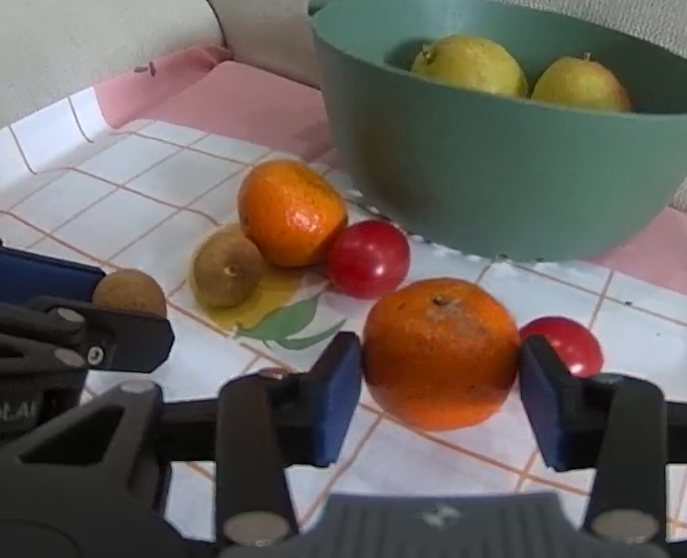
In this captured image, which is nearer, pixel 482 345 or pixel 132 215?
pixel 482 345

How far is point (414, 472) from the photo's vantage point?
0.18m

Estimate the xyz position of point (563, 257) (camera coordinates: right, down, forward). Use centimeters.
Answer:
(8.9, -0.8, 24.6)

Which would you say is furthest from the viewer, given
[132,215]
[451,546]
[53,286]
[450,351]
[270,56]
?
[270,56]

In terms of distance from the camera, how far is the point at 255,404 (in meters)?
0.09

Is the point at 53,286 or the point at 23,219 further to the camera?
the point at 23,219

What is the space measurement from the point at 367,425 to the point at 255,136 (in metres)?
0.20

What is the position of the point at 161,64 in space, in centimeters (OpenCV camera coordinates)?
(-14.2, -15.7, 44.5)

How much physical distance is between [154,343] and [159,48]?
339mm

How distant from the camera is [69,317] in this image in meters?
0.14

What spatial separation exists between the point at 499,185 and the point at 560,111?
0.04 meters

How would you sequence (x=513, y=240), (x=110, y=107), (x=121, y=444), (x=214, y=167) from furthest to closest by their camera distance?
(x=110, y=107) → (x=214, y=167) → (x=513, y=240) → (x=121, y=444)

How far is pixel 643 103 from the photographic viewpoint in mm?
298

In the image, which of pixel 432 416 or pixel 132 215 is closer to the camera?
pixel 432 416

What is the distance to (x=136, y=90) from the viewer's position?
0.43m

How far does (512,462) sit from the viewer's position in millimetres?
186

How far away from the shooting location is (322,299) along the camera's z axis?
0.800ft

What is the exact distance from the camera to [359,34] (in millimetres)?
316

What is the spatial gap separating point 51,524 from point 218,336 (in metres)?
0.17

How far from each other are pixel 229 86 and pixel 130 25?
0.10 meters

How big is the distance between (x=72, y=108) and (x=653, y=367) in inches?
14.88

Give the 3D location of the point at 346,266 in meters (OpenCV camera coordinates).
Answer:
(0.001, -0.005, 0.235)

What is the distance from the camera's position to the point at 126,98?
422mm
